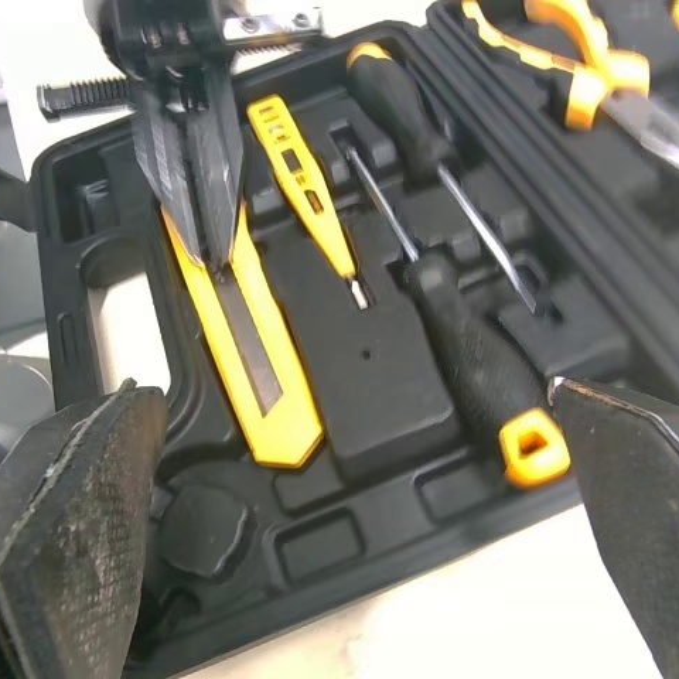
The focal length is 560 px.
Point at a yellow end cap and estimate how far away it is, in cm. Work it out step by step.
Location: (532, 444)
Endpoints: (518, 416), (545, 483)
Size in pixels = sqrt((545 - 518)^2 + (483 - 416)^2) = 72 px
Physical size ≈ 2.0 cm
Depth = focal length * physical size / size in pixels = 560 * 2.0 / 72 = 15.6 cm
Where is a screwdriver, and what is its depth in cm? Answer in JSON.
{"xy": [385, 91], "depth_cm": 24.5}
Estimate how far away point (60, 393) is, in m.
0.187
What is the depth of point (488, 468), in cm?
16.8
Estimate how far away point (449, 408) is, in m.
0.173
